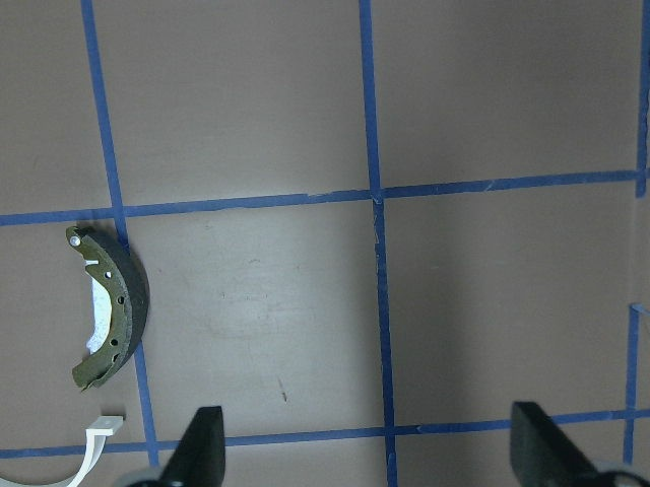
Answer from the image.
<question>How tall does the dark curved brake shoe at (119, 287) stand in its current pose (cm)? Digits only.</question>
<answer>3.0</answer>
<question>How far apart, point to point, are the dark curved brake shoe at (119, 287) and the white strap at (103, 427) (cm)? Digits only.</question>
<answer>14.9</answer>
